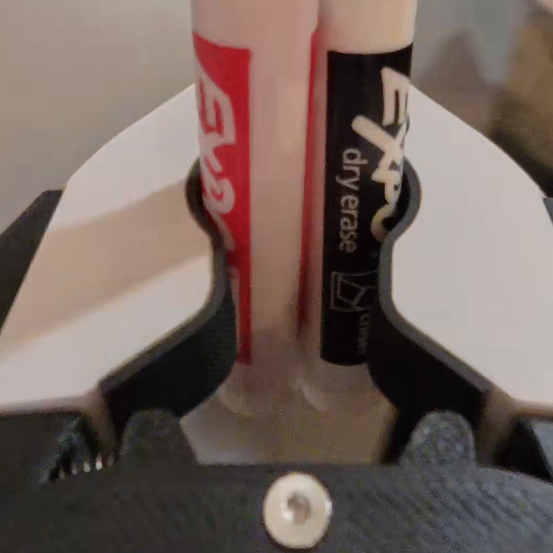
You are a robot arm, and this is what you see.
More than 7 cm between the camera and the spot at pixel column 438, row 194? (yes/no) yes
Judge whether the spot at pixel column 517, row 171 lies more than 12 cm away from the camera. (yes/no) no
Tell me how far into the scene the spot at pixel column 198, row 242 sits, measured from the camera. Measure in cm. 9 cm
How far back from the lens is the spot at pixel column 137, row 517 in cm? 6 cm
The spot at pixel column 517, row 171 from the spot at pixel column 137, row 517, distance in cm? 8 cm
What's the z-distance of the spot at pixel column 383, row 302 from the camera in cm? 8 cm
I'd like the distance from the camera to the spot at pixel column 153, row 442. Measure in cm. 7 cm
